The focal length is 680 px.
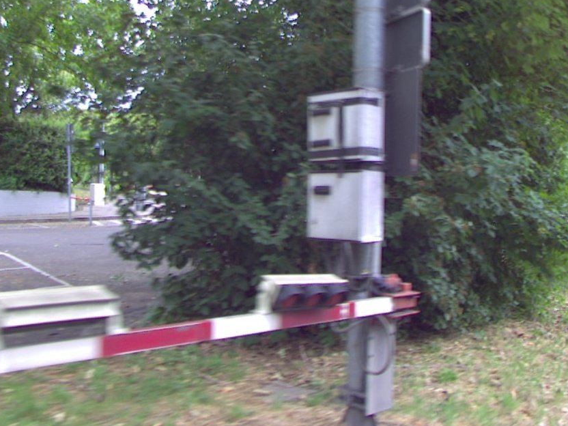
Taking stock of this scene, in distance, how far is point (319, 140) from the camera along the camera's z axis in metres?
4.07

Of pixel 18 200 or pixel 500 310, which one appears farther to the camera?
pixel 18 200

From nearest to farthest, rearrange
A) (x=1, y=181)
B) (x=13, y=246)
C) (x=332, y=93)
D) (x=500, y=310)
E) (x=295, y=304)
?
(x=332, y=93) < (x=295, y=304) < (x=500, y=310) < (x=13, y=246) < (x=1, y=181)

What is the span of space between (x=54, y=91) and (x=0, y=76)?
22.8 metres

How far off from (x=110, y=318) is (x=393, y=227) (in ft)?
11.9

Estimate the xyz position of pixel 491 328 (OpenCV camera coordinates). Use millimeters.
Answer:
(2268, 1231, 7701)

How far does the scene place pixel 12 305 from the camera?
8.47 meters

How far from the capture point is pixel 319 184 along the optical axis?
4.04 metres

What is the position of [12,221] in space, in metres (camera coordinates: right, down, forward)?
(-9.65, 0.30, 23.31)

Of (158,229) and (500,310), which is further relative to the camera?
(500,310)

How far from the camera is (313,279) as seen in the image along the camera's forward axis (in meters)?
3.37

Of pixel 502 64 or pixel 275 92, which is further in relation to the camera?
pixel 502 64

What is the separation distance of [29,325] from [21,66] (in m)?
19.8

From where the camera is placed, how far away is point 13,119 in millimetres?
26907

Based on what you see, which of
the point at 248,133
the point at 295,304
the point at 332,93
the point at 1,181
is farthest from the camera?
the point at 1,181

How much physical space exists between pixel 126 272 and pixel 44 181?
54.3ft

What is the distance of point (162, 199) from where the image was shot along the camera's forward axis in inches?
237

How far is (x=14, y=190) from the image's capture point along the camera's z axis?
994 inches

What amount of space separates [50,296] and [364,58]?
21.9 feet

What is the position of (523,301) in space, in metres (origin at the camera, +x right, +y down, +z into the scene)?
(2.93, 1.04, 8.62)

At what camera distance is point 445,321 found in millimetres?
6936

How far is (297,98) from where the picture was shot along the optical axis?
6845 millimetres

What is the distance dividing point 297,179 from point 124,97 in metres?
2.03
